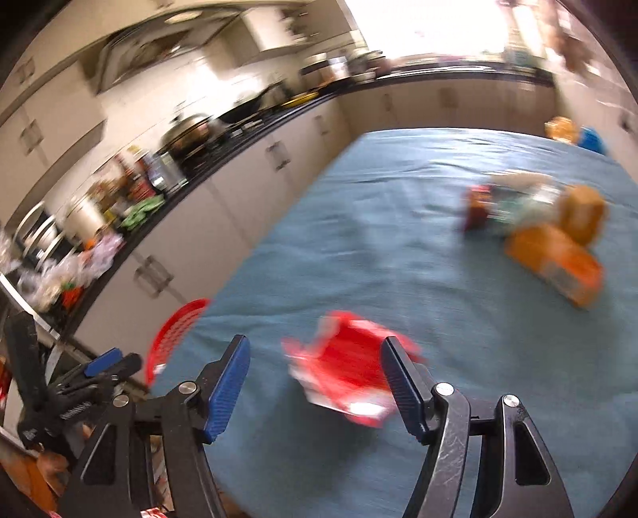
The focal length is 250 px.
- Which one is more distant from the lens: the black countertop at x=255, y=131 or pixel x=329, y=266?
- the black countertop at x=255, y=131
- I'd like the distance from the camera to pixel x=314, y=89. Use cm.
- 128.8cm
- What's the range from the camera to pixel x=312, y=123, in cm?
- 119.7cm
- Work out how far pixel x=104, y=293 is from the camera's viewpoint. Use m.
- 0.590m
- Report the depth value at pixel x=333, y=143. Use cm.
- 137.4cm
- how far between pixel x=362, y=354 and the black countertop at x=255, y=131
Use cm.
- 114.2cm
